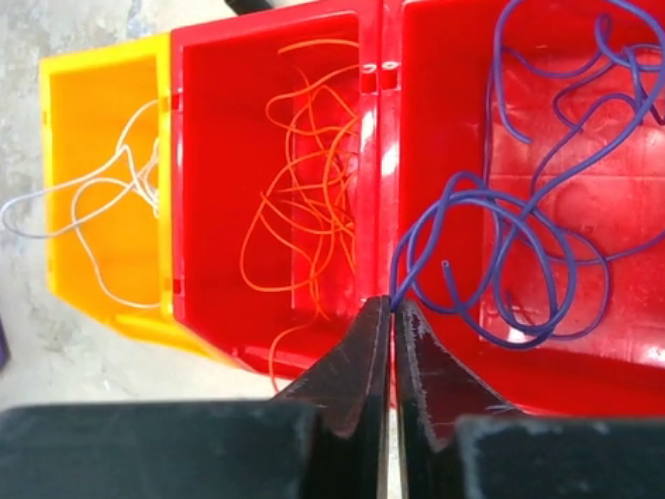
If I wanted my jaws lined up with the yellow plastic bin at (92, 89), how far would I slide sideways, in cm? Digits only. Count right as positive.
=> -18.6
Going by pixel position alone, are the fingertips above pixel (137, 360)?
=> yes
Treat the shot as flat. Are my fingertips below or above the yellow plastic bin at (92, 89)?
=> below
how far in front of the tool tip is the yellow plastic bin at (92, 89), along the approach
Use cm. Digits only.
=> 20.4
